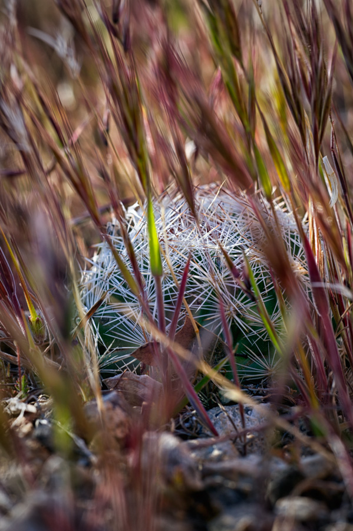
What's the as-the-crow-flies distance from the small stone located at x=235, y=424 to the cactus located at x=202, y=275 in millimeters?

49 mm

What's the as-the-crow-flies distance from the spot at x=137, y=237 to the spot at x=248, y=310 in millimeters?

45 mm

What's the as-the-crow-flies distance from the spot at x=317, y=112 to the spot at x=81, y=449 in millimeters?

104 mm

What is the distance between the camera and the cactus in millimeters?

213 mm

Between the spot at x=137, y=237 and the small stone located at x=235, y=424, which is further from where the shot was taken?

The spot at x=137, y=237

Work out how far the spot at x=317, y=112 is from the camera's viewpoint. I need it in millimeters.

173 mm

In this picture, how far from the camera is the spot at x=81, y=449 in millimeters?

168 mm

